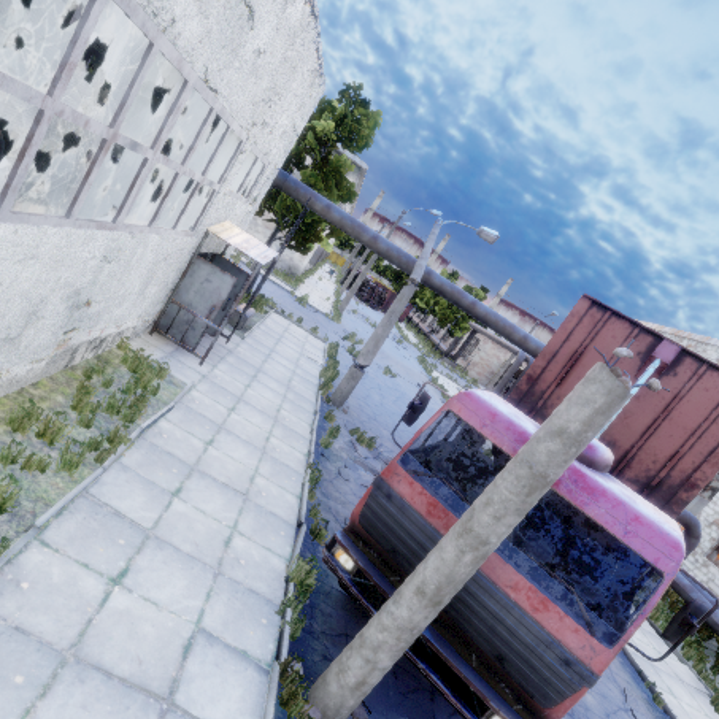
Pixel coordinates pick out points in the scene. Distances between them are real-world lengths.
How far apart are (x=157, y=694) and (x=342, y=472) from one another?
7.40 metres

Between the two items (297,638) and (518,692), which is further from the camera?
(297,638)

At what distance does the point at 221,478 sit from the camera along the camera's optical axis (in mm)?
8446

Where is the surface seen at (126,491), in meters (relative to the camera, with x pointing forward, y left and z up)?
(6.67, 3.18, -1.79)

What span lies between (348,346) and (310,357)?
7.20m

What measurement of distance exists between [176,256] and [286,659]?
8.42 metres

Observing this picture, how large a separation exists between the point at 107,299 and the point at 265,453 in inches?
167

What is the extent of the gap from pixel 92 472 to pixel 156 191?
463 inches

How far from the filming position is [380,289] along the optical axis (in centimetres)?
6486

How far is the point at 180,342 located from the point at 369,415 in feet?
25.4

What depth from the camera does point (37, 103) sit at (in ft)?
14.5

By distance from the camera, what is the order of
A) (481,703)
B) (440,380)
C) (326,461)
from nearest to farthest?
(481,703)
(326,461)
(440,380)

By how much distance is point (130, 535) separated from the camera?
608 centimetres

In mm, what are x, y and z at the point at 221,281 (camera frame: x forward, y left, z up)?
(12521, 3482, 1931)

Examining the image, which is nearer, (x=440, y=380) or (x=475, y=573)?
(x=475, y=573)

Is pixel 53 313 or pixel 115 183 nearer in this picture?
pixel 53 313

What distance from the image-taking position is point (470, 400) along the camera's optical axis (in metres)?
6.31

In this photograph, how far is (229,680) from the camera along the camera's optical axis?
16.8 feet

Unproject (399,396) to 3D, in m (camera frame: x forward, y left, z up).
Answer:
(24.42, -1.82, -1.77)

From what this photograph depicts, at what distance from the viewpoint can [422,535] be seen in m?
5.75

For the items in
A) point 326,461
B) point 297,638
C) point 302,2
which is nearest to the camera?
point 297,638

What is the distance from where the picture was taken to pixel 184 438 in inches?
350

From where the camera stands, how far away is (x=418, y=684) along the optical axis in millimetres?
6919
